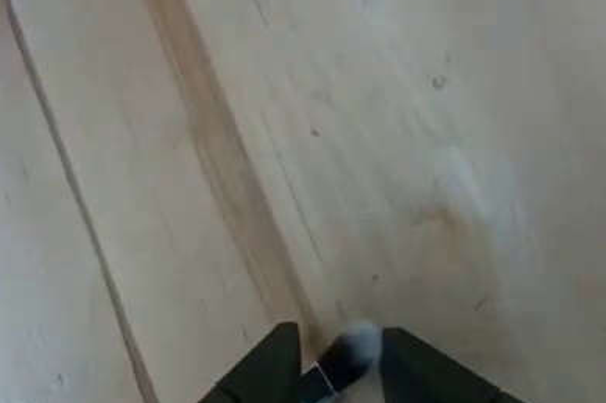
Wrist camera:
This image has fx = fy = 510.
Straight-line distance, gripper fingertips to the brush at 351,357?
About 0.003 metres from the brush at 351,357.
